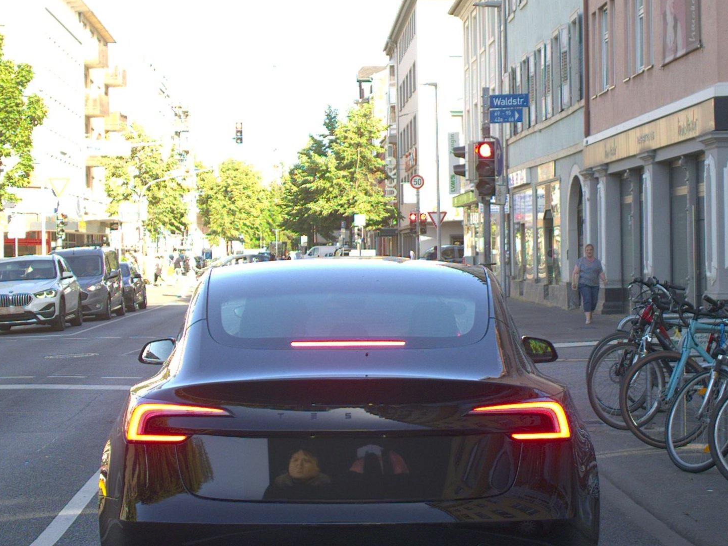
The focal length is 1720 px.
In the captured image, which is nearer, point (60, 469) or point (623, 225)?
point (60, 469)

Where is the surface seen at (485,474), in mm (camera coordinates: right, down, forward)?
(398, 655, 5647)

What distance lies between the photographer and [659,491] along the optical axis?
34.8ft

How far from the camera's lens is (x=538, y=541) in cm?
570

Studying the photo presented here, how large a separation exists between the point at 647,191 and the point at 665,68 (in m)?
3.26

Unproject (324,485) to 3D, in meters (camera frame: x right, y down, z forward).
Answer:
(-0.13, 0.70, 5.69)

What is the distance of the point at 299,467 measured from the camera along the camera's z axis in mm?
5754

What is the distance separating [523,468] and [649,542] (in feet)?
11.5

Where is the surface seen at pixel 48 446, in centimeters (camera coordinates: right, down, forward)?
(-245, 134, 1335)

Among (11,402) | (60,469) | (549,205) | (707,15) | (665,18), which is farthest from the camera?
(549,205)

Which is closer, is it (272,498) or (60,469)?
(272,498)

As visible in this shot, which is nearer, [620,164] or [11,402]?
[11,402]

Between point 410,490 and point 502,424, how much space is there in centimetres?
40

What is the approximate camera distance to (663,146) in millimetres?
32588

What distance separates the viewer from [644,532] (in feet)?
30.2

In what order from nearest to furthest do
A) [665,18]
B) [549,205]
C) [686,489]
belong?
[686,489] → [665,18] → [549,205]

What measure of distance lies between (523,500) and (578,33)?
37.7 meters

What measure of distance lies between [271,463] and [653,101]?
2894 cm

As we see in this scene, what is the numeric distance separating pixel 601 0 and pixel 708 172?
33.6 ft

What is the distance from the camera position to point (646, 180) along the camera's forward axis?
35.0 meters

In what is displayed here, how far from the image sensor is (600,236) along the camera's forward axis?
39327 millimetres

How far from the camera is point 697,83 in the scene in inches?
1178

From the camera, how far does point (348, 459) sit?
5743 millimetres
